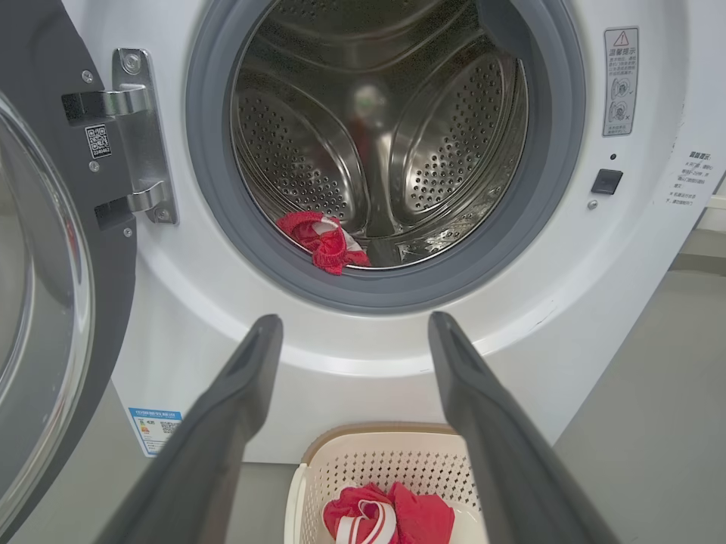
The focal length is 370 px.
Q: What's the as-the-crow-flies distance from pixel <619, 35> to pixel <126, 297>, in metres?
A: 0.448 metres
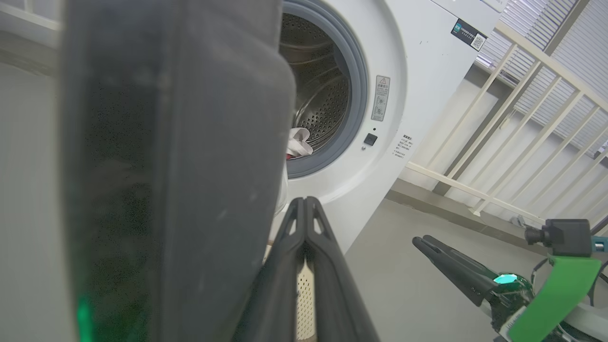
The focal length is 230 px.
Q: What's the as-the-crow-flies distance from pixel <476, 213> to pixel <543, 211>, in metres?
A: 0.516 metres
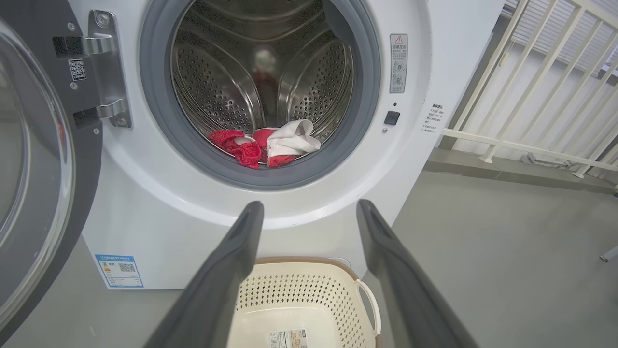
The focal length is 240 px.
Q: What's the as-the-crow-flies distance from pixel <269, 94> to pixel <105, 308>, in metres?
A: 0.654 metres
